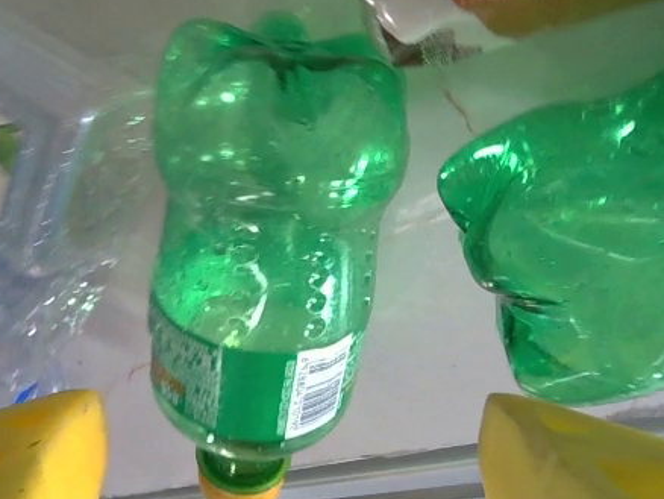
(1) Give the depth of the bright green bottle at (270, 254) relative to the camera. Round it.
Solution: 13 cm
(2) Is point (229, 237) in excess of 9 cm from the lens? Return a boolean.
Solution: true
(3) What distance separates point (570, 31) from the camera? Round it.
Solution: 15 cm
(4) Compute the depth of point (122, 169) in camera coordinates. Round it.
Solution: 16 cm
(5) am i right that point (81, 490) is further from camera than point (385, 166)
Return a boolean.
Solution: false
(6) Please compare point (432, 446) and point (399, 270) and say which is nearer to the camera.
Solution: point (399, 270)
